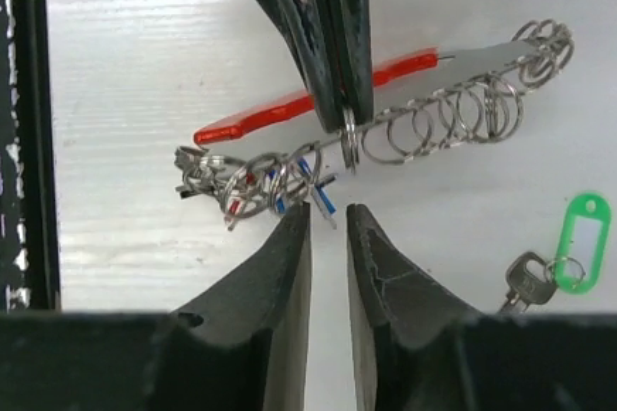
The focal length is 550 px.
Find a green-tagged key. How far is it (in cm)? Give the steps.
Position in the image: (586, 224)
Edge pixels: (571, 292), (594, 192)
Size in pixels = sqrt((594 - 571)**2 + (292 - 192)**2) = 103 px
Real size ~ 4.9 cm
Depth = focal length * real size / size in pixels = 550 * 4.9 / 103 = 26.2 cm
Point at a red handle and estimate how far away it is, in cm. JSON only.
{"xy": [297, 104], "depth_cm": 25.3}
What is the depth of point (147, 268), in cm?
25.3
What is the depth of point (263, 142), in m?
0.253
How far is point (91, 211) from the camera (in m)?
0.250
